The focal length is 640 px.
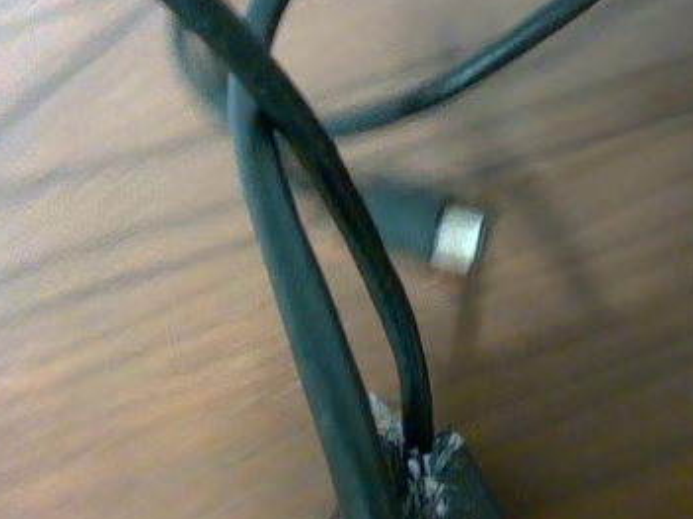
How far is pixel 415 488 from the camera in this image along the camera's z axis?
0.078 m

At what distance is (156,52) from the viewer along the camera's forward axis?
0.574ft

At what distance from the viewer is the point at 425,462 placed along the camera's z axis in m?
0.084

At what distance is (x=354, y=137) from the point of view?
0.456ft

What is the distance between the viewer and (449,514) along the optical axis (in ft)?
0.229

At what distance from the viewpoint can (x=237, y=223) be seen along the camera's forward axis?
145 millimetres
